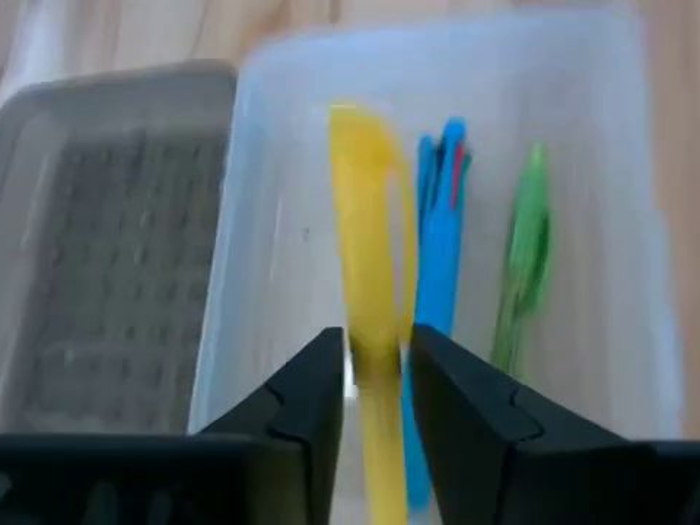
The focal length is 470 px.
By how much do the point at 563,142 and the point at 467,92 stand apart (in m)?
0.040

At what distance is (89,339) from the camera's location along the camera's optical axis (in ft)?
0.651

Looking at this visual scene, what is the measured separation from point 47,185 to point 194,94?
0.088 metres

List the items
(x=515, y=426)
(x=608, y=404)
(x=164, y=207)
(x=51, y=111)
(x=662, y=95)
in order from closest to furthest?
(x=515, y=426) < (x=608, y=404) < (x=662, y=95) < (x=164, y=207) < (x=51, y=111)

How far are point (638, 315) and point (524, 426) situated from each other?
0.386 feet

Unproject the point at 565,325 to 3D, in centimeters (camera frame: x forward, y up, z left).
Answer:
(16.0, -2.1, -7.2)

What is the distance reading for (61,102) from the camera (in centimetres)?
25.2

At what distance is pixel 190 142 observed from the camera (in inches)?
8.67

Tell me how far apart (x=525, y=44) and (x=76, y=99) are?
22.6 centimetres

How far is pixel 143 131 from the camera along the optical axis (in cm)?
22.7

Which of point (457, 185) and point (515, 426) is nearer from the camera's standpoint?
point (515, 426)

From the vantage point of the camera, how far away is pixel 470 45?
16.6 centimetres

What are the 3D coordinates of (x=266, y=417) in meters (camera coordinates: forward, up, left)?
(0.064, -0.021, 0.011)

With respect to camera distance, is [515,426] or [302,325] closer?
[515,426]

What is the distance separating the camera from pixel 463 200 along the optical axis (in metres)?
0.177

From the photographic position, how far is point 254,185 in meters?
0.177

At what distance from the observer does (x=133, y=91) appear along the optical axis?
0.242 meters

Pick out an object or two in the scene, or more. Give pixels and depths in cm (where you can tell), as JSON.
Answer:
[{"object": "blue pen", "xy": [439, 232], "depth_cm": 16.9}, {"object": "yellow pen", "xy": [366, 219]}]
